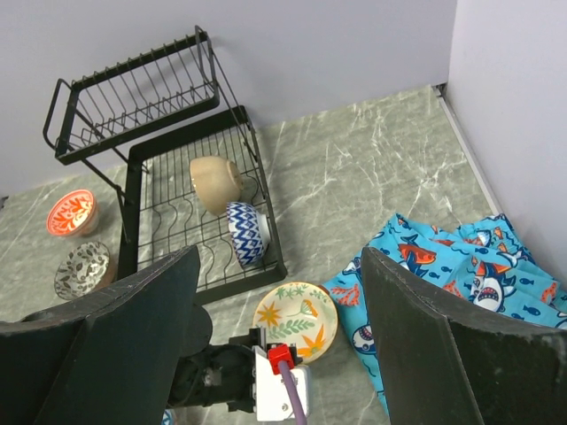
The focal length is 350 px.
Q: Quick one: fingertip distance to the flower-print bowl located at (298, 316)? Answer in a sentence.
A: The fingertips are 15.6 in from the flower-print bowl located at (298, 316).
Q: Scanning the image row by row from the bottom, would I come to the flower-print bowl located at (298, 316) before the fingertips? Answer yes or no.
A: Yes.
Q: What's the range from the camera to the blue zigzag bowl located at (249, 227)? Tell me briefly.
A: 21.1 in from the camera.
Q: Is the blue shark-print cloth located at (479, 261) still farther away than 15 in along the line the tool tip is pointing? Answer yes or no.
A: No
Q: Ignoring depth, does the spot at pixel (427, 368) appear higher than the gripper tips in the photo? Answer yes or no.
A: No.
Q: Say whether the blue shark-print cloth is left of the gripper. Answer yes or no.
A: No
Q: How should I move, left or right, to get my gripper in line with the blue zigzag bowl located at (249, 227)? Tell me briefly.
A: Hmm, left.
